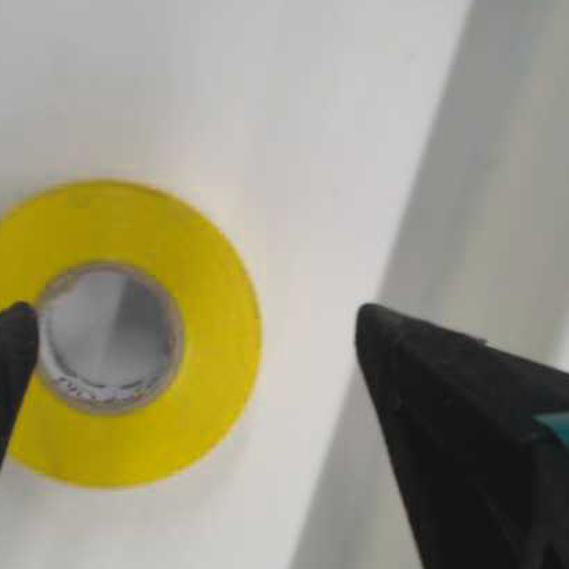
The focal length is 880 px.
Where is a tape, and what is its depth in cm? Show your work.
Position in the image: (207, 340)
Edges: (47, 189), (180, 470)
Apparent size = sqrt((180 - 47)^2 + (470 - 189)^2) = 311 px
Real size: about 7.4 cm
Depth = focal length * real size / apparent size = 880 * 7.4 / 311 = 20.9 cm
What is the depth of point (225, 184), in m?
0.225
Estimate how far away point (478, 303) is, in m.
0.217
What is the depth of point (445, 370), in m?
0.123
